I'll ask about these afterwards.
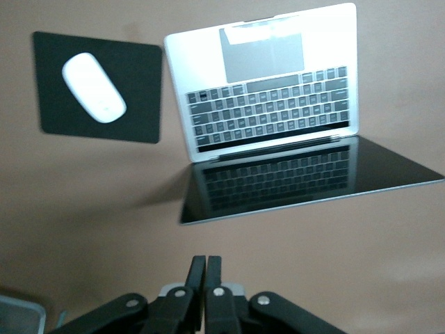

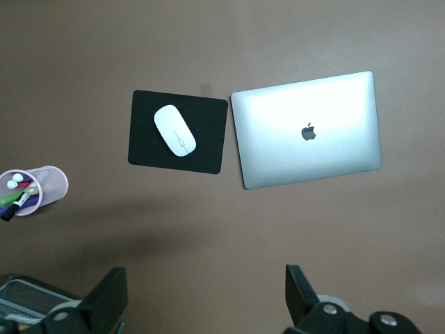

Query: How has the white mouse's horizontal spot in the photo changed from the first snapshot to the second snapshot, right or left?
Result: right
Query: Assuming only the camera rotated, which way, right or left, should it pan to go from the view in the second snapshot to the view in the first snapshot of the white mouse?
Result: right
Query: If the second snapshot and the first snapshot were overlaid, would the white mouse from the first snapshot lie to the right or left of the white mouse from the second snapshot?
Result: left
